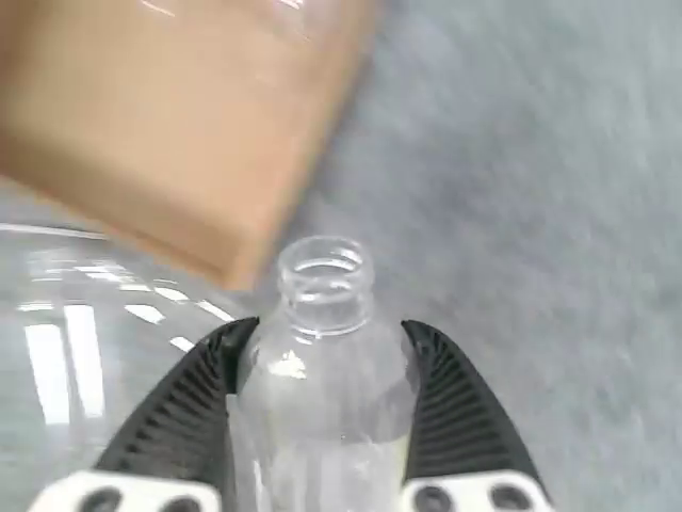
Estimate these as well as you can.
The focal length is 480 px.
The spot at [76, 222] lies at roughly twenty-five centimetres from the camera.
Between the spot at [23, 384] and the spot at [591, 355], the one lying at greater depth is the spot at [591, 355].
Seen from the camera, of the spot at [461, 75] and the spot at [140, 239] the further one is the spot at [461, 75].
